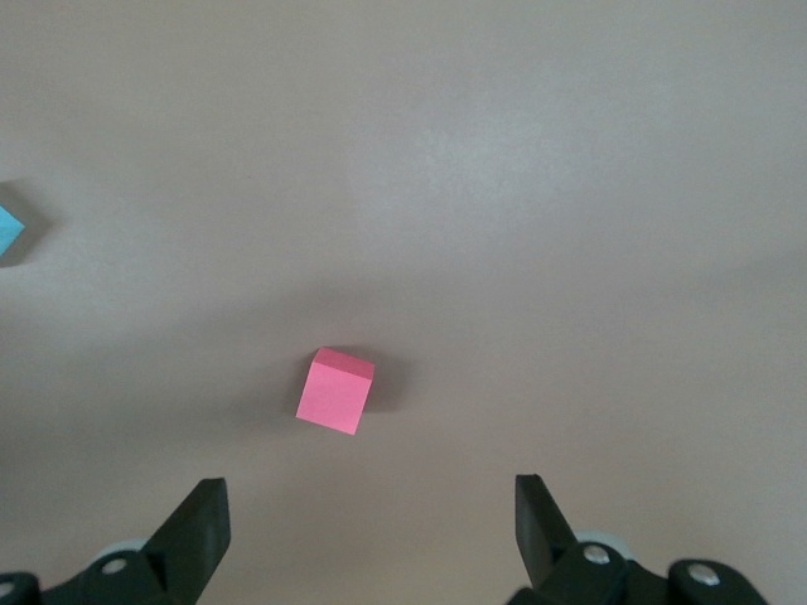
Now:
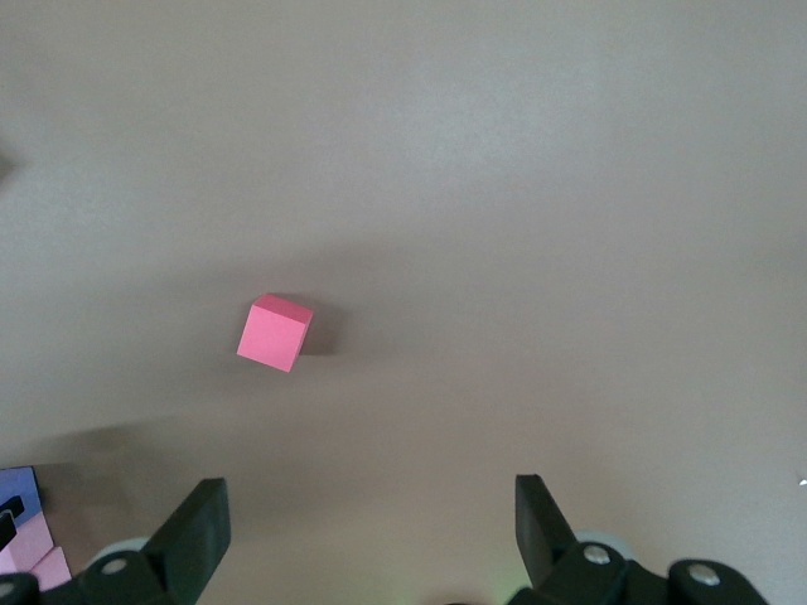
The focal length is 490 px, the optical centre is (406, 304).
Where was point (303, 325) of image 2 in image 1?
[366, 381]
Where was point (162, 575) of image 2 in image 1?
on the gripper
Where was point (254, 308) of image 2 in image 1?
[313, 365]
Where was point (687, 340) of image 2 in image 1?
[789, 376]
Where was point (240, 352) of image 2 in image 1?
[299, 415]
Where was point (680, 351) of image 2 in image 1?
[781, 388]
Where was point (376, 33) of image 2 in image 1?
[434, 64]
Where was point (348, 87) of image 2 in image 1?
[406, 122]
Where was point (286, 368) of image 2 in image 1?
[351, 430]
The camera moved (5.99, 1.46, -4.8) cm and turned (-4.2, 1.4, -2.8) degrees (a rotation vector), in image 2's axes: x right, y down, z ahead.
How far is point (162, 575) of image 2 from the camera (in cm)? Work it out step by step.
Same point in image 1: it moves with the camera, so can't triangulate
Depth ≈ 11.2 cm
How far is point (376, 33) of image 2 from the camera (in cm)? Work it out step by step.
Same point in image 1: (434, 64)
Lens distortion: small
Corrected for the turn = (434, 64) rotated by (4.2, -1.4, 2.8) degrees = (436, 20)
Shift in x = 436 − 376 = 60 px
Pixels from centre = 436 − 406 = 30 px
Depth = (focal length × move right − pixels from centre × move ahead) / shift = (490 × 5.99 − 30 × (-4.8)) / 60 = (2935.1 − (-144)) / 60 = 3079.1 / 60 = 51.3 cm
